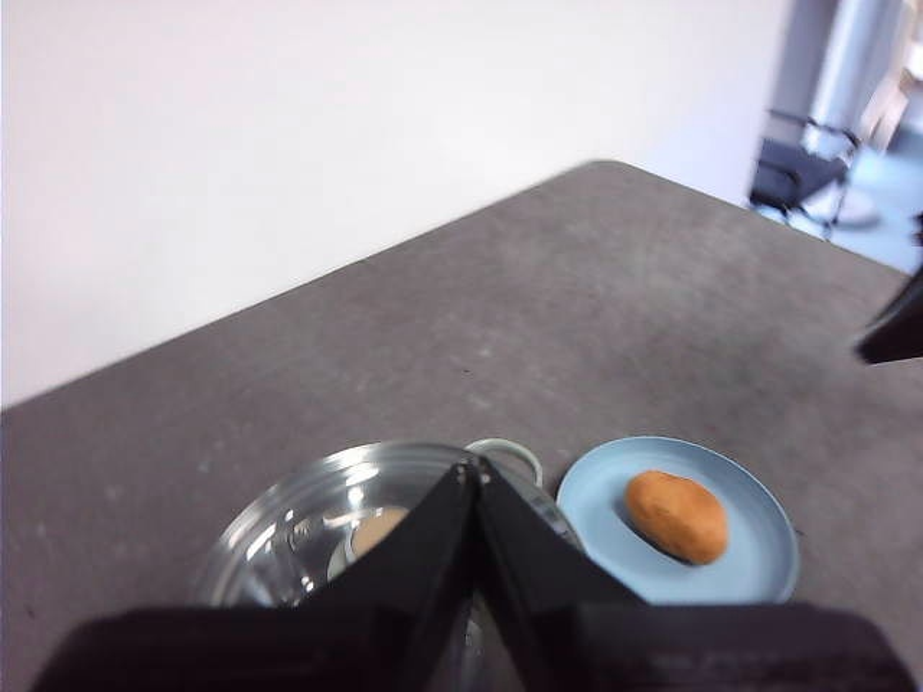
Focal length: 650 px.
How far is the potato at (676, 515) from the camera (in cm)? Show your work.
True span ≈ 6.4 cm
Opposite edges: (660, 548), (694, 481)
Apparent span = sqrt((694 - 660)^2 + (548 - 481)^2) = 75 px
Depth = focal length * true span / apparent span = 650 * 6.4 / 75 = 55.5 cm
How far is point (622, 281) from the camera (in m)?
0.913
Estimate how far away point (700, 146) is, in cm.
145.6
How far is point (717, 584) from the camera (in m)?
0.546
